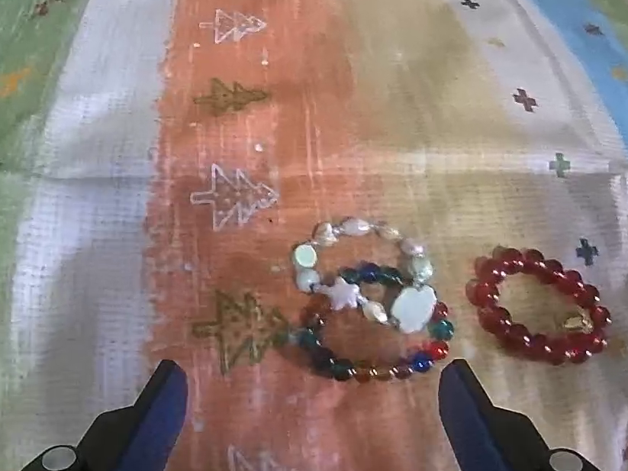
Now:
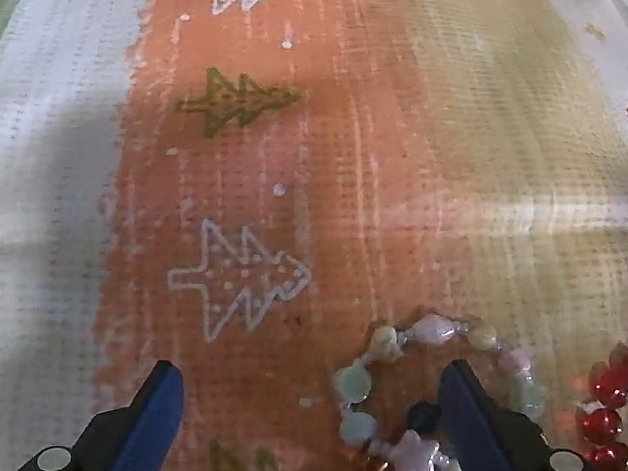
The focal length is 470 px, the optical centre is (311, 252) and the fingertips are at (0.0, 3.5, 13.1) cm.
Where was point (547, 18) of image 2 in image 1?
[455, 34]
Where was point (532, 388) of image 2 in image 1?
[423, 261]
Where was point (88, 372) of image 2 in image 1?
[139, 250]
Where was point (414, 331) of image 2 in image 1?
[343, 227]
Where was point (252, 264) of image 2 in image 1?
[242, 189]
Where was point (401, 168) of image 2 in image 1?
[335, 134]
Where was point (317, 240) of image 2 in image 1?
[282, 176]
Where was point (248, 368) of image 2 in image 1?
[239, 247]
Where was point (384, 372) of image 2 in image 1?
[325, 250]
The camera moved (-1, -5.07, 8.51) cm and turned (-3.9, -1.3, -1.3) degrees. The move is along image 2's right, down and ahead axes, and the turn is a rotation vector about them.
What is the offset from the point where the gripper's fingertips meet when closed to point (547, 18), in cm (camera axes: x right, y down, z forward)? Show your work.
Match in image 1: (455, 34)
Lens distortion: too large to triangulate
Depth by eye ≈ 20.4 cm
Right of the camera ≈ 12.5 cm
Down from the camera ≈ -12.4 cm
From the fingertips = (right, down, depth) - fingertips = (12.5, -12.4, 20.4) - (0.0, 3.5, 13.1) = (12.5, -15.9, 7.3) cm
Would the fingertips close on that exact spot? no
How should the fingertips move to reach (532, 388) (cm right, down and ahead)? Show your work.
Match in image 1: (423, 261)
Lens distortion: too large to triangulate
Depth by eye ≈ 12.6 cm
Right of the camera ≈ 6.6 cm
Down from the camera ≈ 4.1 cm
From the fingertips = (right, down, depth) - fingertips = (6.6, 4.1, 12.6) - (0.0, 3.5, 13.1) = (6.6, 0.6, -0.5) cm
Would the fingertips close on that exact spot? no
